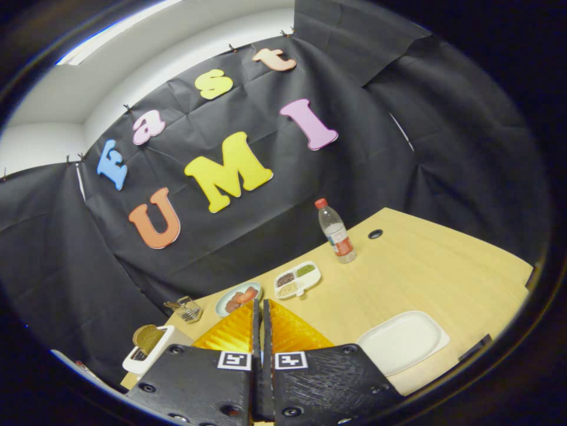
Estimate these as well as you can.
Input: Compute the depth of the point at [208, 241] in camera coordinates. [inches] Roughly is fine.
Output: The point at [208, 241] sits 35in from the camera.
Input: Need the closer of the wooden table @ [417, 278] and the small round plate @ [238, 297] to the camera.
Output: Of the wooden table @ [417, 278] and the small round plate @ [238, 297], the camera is closer to the wooden table.
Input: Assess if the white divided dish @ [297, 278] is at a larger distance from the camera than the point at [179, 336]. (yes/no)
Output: yes
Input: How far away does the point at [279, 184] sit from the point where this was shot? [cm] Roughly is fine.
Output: The z-distance from the camera to the point at [279, 184] is 89cm.
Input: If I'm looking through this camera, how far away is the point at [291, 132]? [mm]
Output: The estimated depth of the point at [291, 132] from the camera is 855mm.
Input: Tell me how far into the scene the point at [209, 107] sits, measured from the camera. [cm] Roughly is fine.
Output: Looking through the camera, the point at [209, 107] is about 82cm away.
